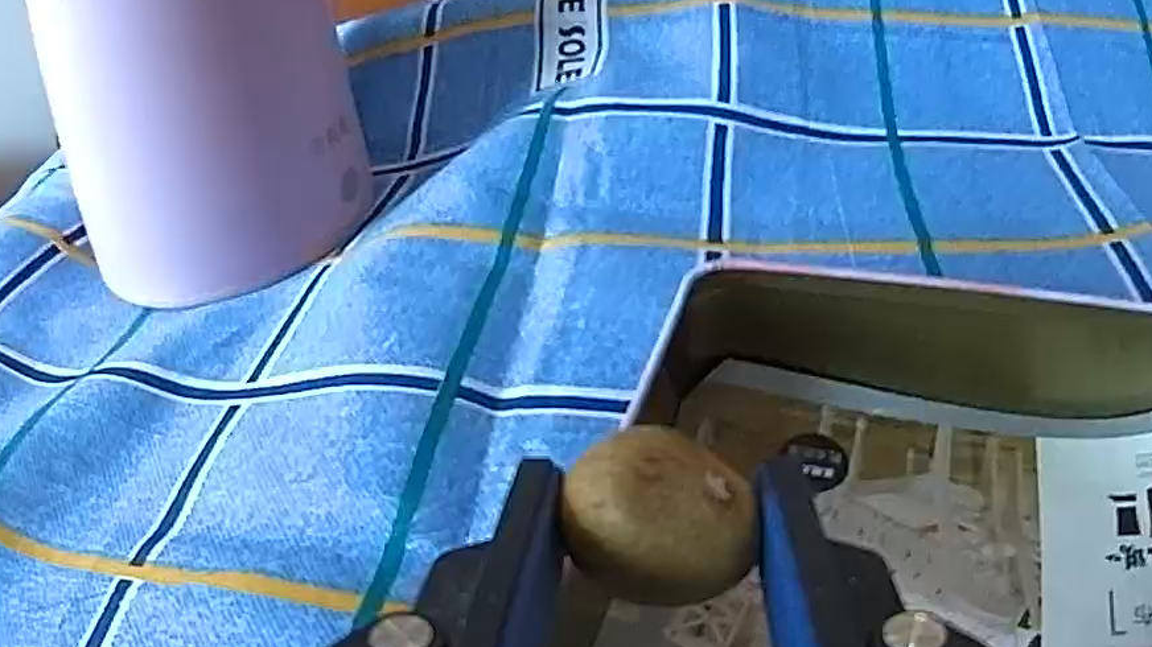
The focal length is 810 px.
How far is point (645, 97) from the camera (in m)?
0.349
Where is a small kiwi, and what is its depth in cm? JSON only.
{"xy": [655, 516], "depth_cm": 10.3}
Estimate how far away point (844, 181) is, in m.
0.327
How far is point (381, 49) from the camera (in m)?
0.409
